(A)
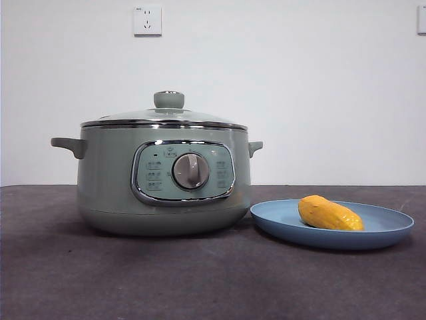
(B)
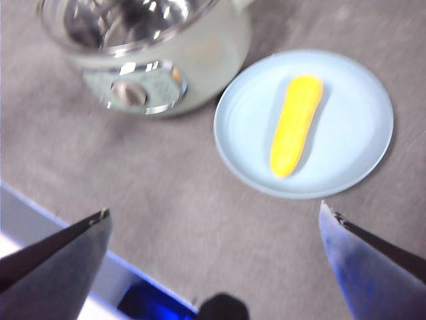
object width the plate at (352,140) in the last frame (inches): 8.0
